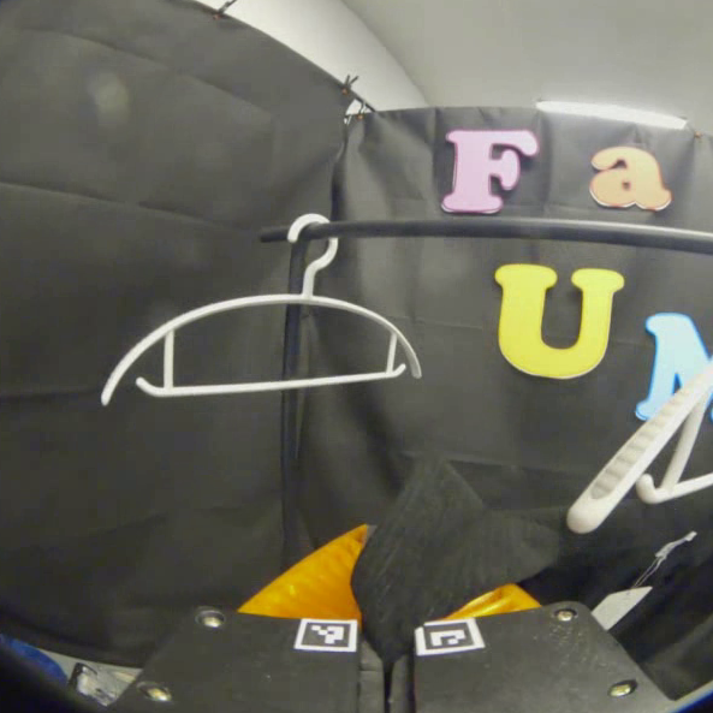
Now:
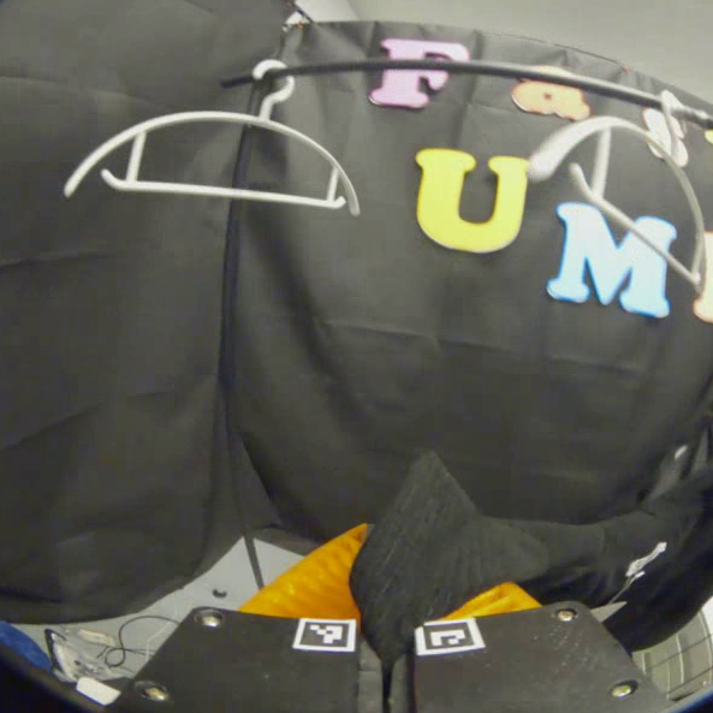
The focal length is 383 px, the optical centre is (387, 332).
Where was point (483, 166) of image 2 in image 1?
[566, 281]
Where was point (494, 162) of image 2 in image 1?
[578, 276]
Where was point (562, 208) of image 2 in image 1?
[651, 320]
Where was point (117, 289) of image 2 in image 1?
[187, 413]
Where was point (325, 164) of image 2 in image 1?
[401, 282]
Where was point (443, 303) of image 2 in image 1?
[525, 432]
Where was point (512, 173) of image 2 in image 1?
[597, 287]
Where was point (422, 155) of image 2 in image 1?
[502, 272]
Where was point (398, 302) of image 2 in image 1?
[480, 432]
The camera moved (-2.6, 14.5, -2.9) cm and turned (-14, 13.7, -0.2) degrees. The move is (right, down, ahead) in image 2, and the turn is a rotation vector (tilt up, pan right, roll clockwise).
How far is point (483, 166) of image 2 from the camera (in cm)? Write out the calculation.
In image 1: (566, 281)
Lens distortion: too large to triangulate
Depth ≈ 99.3 cm
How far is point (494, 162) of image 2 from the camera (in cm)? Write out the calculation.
In image 1: (578, 276)
Lens distortion: too large to triangulate
Depth ≈ 95.9 cm
